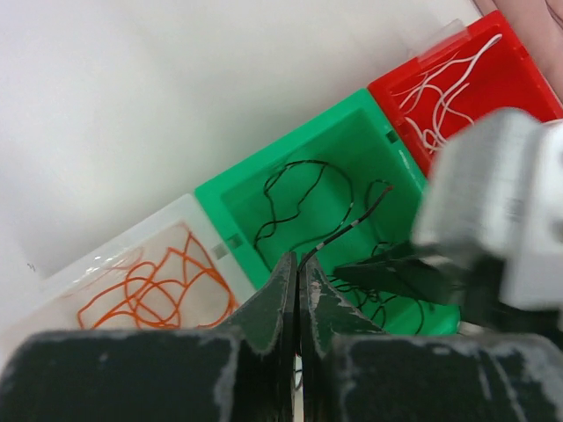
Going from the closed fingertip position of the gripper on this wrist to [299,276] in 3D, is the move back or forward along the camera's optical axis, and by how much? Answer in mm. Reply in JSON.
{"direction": "back", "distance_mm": 34}

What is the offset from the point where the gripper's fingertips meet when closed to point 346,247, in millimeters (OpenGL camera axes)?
(42, -9, -138)

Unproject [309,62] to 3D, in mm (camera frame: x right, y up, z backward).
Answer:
(23, 119, -305)

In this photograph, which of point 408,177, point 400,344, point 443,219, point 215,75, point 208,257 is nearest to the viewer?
point 400,344

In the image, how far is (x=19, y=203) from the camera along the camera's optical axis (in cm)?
25.9

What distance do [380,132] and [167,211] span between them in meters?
0.129

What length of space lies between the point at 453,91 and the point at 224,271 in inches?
8.87

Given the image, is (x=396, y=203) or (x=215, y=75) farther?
(x=215, y=75)

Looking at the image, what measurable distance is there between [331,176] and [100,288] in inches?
7.04

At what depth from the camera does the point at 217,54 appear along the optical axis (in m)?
0.294

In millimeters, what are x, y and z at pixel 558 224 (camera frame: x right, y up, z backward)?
(59, -3, -76)

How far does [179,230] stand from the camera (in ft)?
0.864

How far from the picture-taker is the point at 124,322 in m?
0.256

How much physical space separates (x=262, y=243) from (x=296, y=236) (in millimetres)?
25

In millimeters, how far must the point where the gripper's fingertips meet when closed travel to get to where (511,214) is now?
83

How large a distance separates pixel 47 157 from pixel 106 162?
0.124 ft

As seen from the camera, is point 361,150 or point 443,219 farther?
point 361,150

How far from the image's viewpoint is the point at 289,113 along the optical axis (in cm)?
29.7

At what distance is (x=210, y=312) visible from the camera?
0.262m

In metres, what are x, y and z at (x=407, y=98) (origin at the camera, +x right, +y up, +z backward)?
(0.099, 0.088, -0.291)

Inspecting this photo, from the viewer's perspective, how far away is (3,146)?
0.262 m

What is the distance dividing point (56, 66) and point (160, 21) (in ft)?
0.261

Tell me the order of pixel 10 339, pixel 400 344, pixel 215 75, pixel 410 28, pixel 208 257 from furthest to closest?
pixel 410 28 → pixel 215 75 → pixel 10 339 → pixel 208 257 → pixel 400 344

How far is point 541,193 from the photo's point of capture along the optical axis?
7.7 centimetres

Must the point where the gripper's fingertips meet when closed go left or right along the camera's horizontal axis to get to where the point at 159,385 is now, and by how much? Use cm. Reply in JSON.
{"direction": "left", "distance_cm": 1.7}

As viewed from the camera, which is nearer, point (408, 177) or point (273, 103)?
point (408, 177)

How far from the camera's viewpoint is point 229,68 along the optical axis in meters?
0.294
